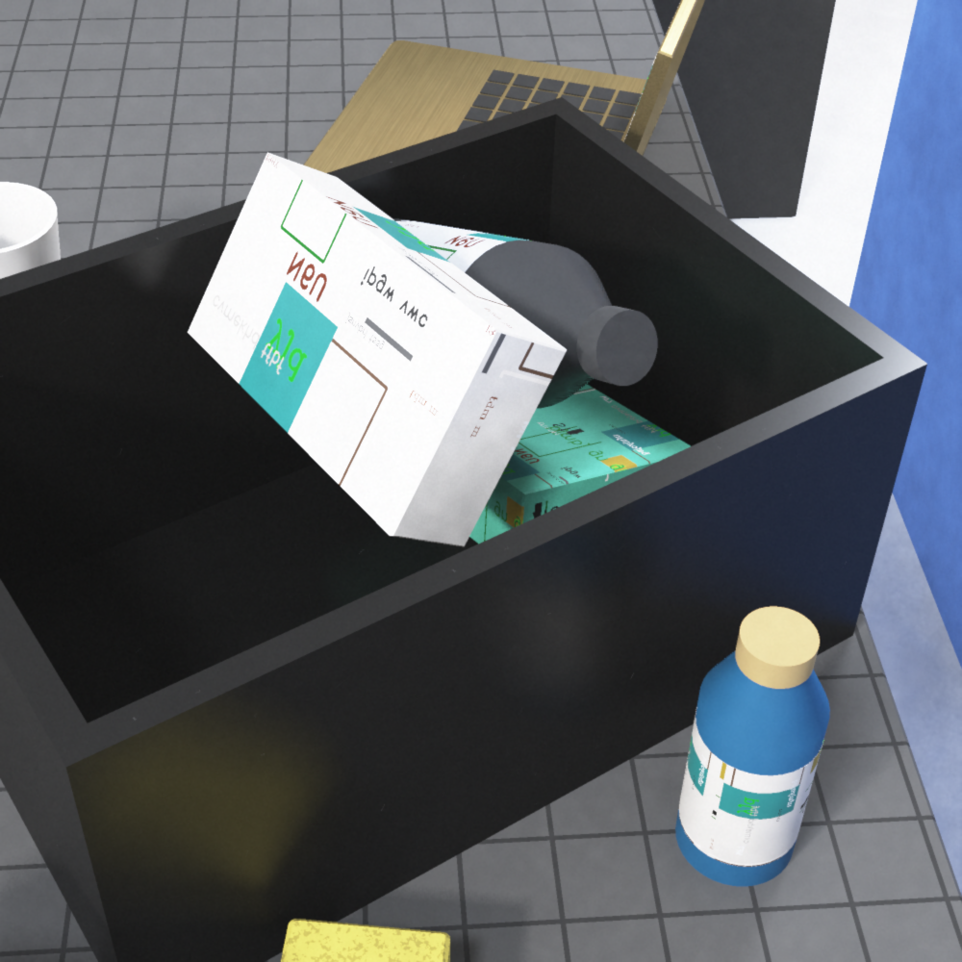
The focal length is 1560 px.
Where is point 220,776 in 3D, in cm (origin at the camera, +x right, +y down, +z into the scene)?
(-9.0, 10.2, 54.0)

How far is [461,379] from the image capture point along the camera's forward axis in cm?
58.1

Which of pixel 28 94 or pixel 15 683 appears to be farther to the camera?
pixel 28 94

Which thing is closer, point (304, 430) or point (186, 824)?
point (186, 824)

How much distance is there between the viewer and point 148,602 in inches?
30.23

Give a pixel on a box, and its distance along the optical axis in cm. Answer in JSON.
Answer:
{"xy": [373, 352], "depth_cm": 61.9}

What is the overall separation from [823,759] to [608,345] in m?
0.233

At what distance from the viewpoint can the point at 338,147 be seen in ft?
3.496

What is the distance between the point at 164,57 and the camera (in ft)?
3.866

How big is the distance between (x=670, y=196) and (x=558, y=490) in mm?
167

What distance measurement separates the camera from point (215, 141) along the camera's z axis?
109.1 cm

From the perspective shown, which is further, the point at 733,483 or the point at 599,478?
the point at 599,478

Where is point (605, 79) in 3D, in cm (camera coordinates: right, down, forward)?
(9.1, -29.4, 114.3)

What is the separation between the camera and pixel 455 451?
1.946 feet

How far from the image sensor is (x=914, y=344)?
5.399 feet

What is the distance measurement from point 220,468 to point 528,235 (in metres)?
0.205

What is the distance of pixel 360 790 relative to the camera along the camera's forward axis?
0.595m

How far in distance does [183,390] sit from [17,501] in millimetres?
94
